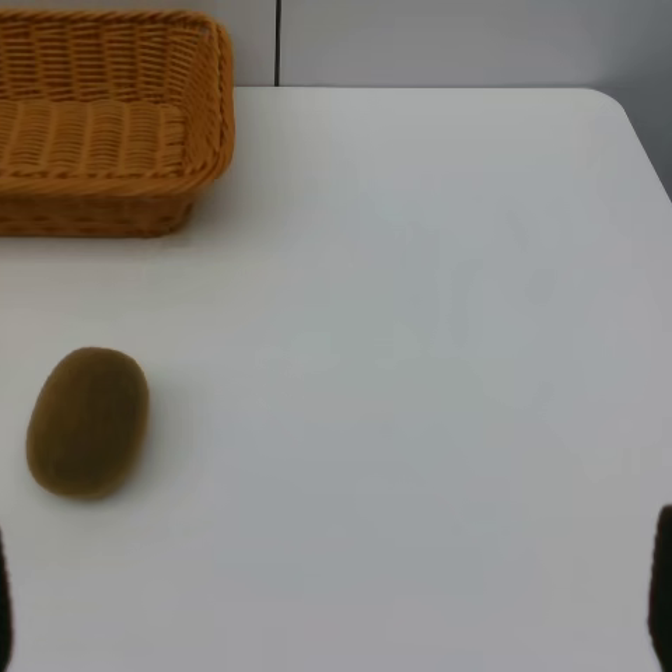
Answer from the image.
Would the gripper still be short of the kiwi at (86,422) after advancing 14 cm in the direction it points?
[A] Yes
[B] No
[A]
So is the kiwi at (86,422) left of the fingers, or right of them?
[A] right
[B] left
[B]
